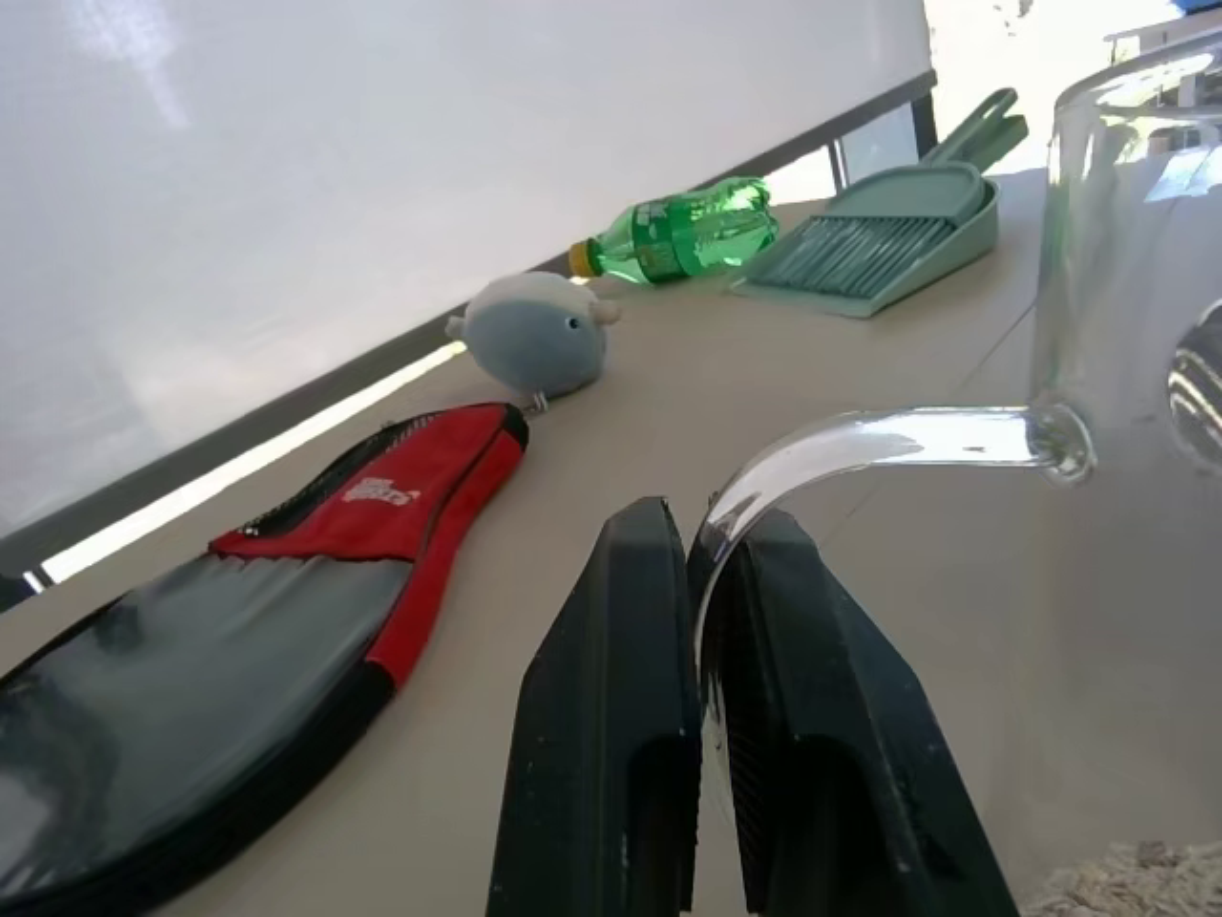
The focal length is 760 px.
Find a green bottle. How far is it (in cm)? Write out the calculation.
Position in the image: (707, 230)
Edge pixels: (572, 267), (768, 212)
Apparent span = sqrt((768 - 572)^2 + (267 - 212)^2) = 204 px
Physical span: about 16.0 cm
Distance from the camera = focal length * physical span / apparent span = 760 * 16.0 / 204 = 59.6 cm
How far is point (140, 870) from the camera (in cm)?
19.6
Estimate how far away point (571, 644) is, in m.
0.069
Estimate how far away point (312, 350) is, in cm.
67.0
